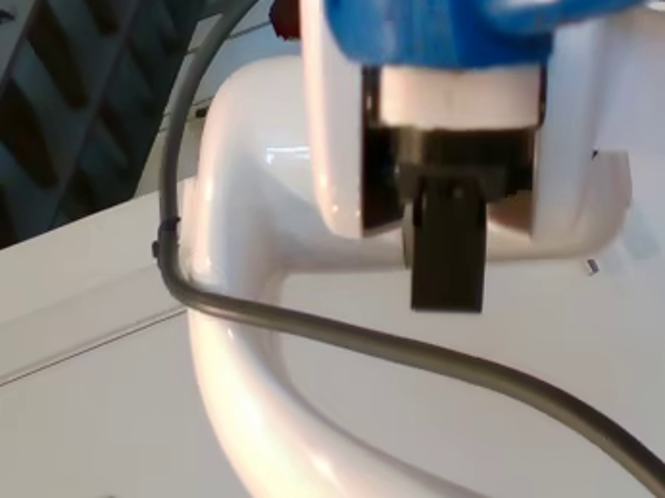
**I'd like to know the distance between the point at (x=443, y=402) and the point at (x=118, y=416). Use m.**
My estimate is 0.38 metres.

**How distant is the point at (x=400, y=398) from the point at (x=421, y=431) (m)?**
0.05 metres or so.

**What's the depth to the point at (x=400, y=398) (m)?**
Its depth is about 1.41 metres.

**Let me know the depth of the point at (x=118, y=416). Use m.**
Somewhere near 1.40 metres.

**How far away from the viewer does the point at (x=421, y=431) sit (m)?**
It's 1.39 metres away.

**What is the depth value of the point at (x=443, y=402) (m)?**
The camera is 1.40 metres from the point at (x=443, y=402).

